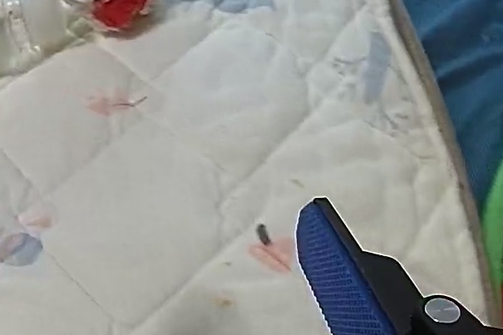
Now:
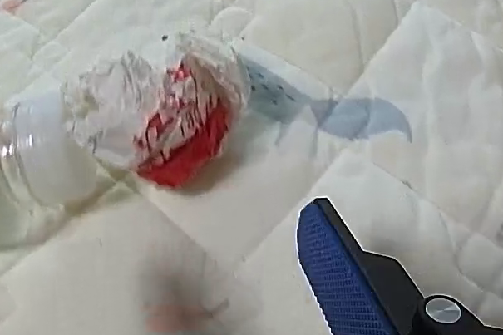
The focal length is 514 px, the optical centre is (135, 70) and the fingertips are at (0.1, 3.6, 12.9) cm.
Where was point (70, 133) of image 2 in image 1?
out of view
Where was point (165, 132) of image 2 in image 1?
out of view
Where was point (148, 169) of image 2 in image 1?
[99, 6]
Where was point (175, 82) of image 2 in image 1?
out of view
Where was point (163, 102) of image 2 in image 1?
out of view
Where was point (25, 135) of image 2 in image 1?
out of view
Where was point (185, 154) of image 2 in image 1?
out of view
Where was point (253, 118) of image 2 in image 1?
out of view
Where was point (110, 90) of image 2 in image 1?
out of view
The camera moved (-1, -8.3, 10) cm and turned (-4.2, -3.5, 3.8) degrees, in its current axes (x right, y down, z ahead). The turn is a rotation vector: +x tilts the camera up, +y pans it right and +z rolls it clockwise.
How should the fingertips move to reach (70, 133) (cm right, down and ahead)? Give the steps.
Match in image 1: out of view, so can't triangulate
Depth ≈ 16.8 cm
Right of the camera = (x - centre x) * depth / focal length = (70 - 135) * 16.8 / 514 = -2.1 cm
Down from the camera = (y - centre y) * depth / focal length = (133 - 70) * 16.8 / 514 = 2.1 cm
Offset = (right, down, depth) - fingertips = (-2.1, 2.1, 16.8) - (0.1, 3.6, 12.9) = (-2.2, -1.5, 3.9) cm
Between the fingers? no
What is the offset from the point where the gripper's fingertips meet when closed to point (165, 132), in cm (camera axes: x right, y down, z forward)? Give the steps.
Match in image 1: out of view, so can't triangulate
Depth ≈ 15.4 cm
Right of the camera = (x - centre x) * depth / focal length = (165 - 135) * 15.4 / 514 = 0.9 cm
Down from the camera = (y - centre y) * depth / focal length = (132 - 70) * 15.4 / 514 = 1.9 cm
Offset = (right, down, depth) - fingertips = (0.9, 1.9, 15.4) - (0.1, 3.6, 12.9) = (0.8, -1.7, 2.5) cm
Between the fingers? no
